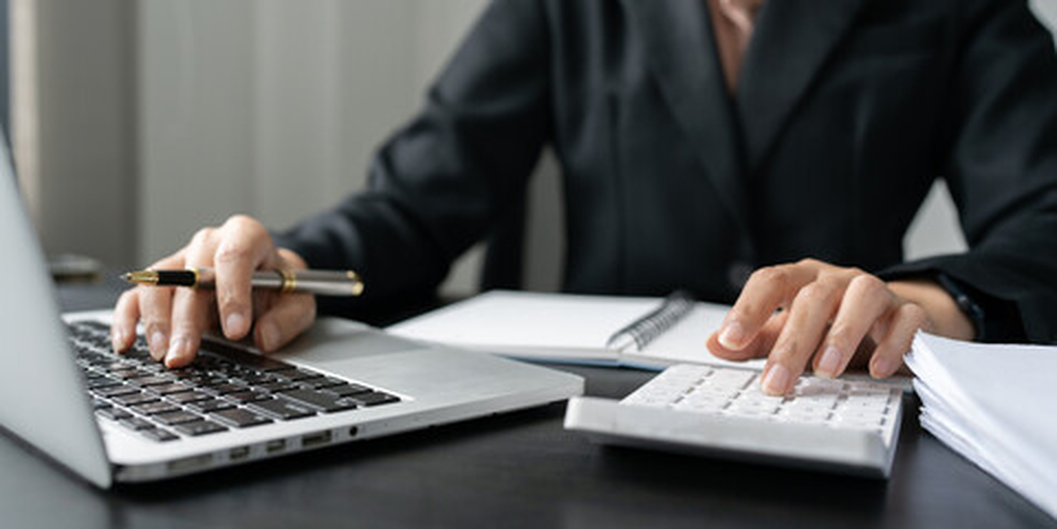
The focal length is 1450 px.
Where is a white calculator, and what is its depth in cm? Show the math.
Pixel: (752, 417)
Edges: (567, 413), (897, 426)
Size in pixels = sqrt((897 - 567)**2 + (426 - 413)**2) = 330 px
Physical size ~ 16.4 cm
Depth = focal length * physical size / size in pixels = 1450 * 16.4 / 330 = 72.1 cm
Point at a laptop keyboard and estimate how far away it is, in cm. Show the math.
Pixel: (205, 389)
Edges: (86, 380), (395, 402)
Size in pixels = sqrt((395 - 86)**2 + (402 - 380)**2) = 310 px
Physical size ~ 16.6 cm
Depth = focal length * physical size / size in pixels = 1450 * 16.6 / 310 = 77.6 cm
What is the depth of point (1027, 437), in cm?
70.8
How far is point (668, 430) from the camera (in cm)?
71.3
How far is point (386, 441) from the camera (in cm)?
75.8
